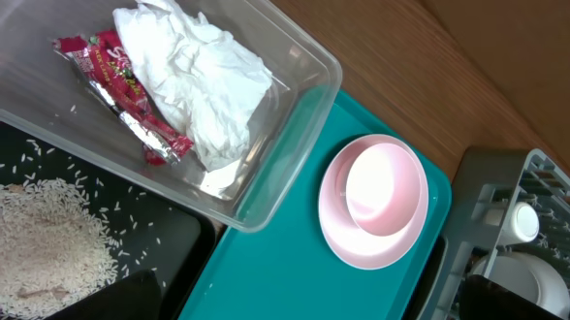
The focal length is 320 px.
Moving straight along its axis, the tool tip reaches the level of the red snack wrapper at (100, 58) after 21.8 centimeters.
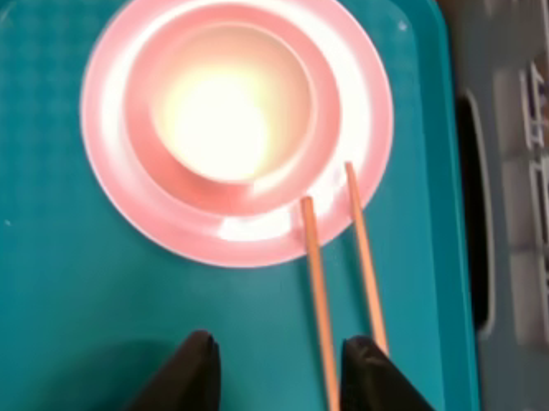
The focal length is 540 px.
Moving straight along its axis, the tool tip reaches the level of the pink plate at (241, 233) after 19.6 centimeters.
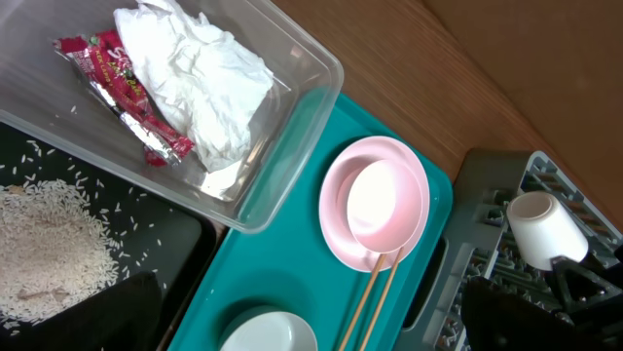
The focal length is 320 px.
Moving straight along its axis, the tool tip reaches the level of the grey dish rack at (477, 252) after 28.8 centimeters.
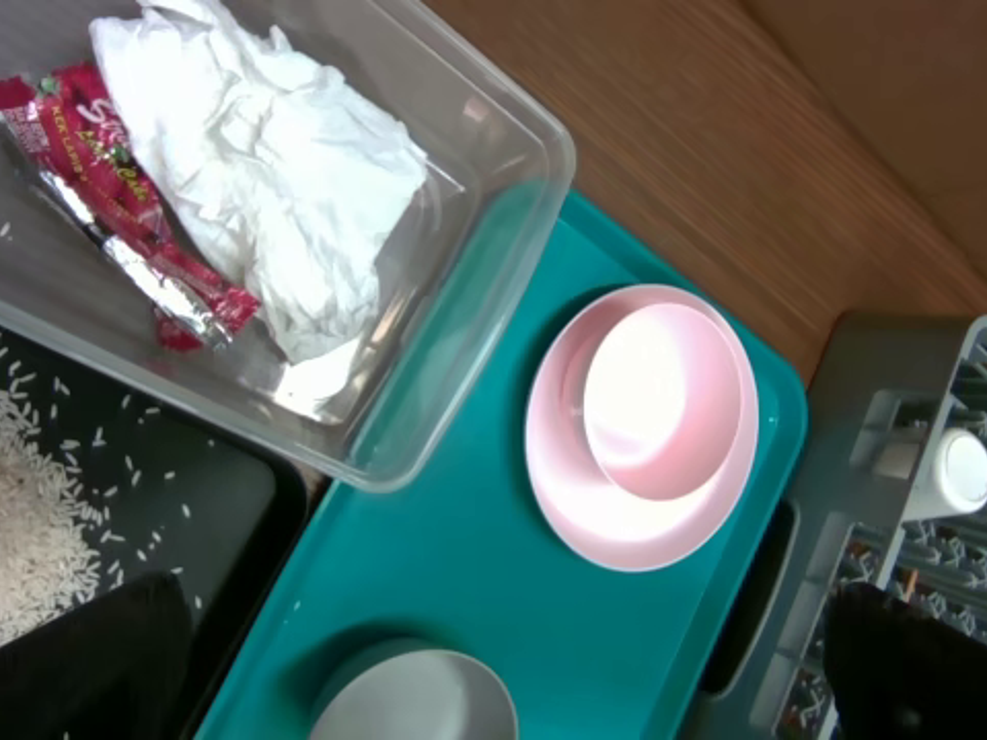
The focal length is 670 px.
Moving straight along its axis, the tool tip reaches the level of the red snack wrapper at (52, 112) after 21.9 centimeters.
